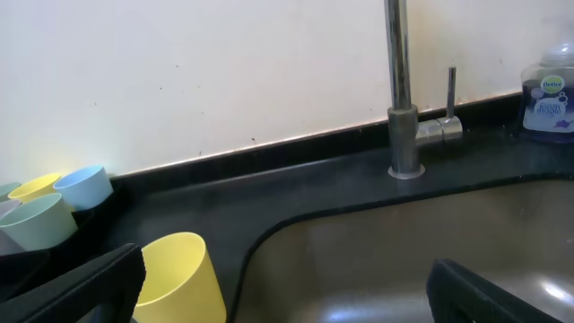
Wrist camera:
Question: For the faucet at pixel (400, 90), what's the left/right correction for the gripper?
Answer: 137 mm to the right

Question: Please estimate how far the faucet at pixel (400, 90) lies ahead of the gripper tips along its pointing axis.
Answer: 298 mm

